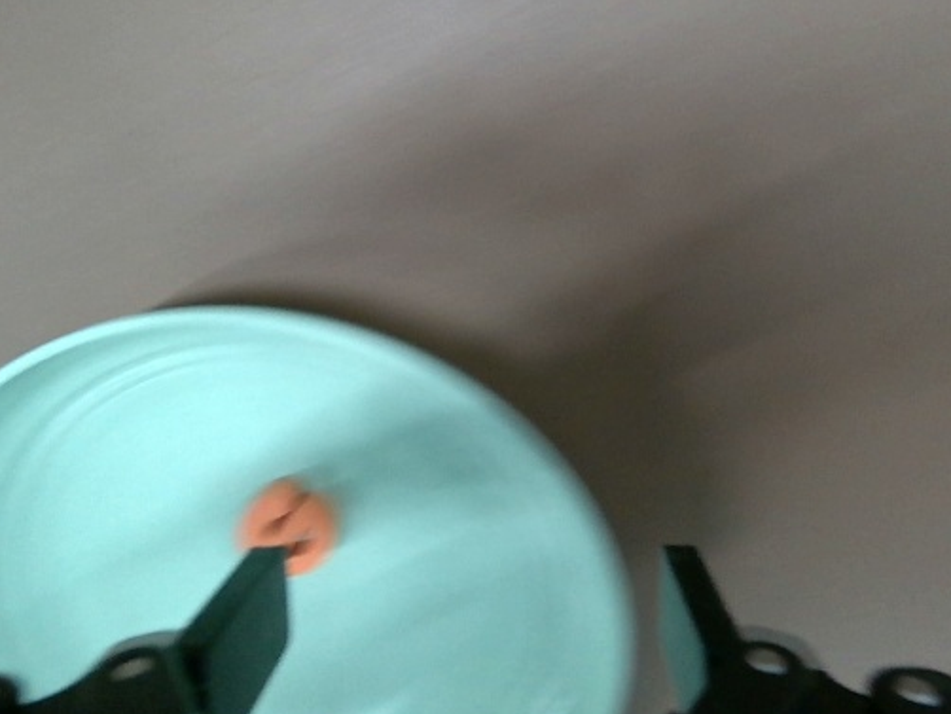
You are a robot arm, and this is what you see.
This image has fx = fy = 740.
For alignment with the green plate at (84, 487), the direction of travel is left.
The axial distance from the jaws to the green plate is 33 mm.
